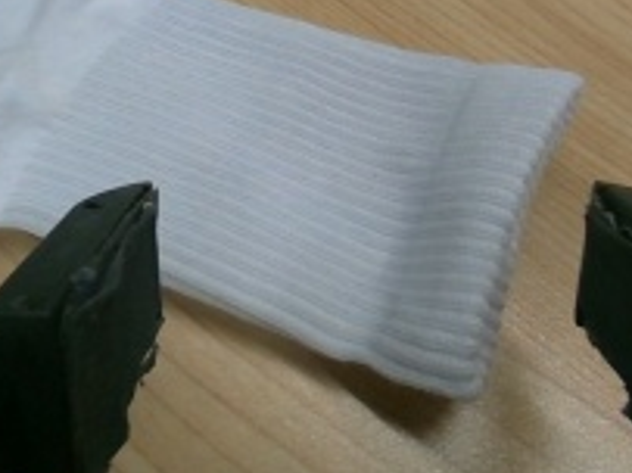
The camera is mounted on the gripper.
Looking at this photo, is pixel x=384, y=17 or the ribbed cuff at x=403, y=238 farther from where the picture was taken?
pixel x=384, y=17
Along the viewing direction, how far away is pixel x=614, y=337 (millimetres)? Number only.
90
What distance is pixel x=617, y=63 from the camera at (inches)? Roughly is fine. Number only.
6
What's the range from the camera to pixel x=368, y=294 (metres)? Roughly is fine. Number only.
0.11
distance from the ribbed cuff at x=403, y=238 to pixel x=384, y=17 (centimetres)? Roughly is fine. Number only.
8
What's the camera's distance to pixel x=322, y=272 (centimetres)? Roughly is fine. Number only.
12
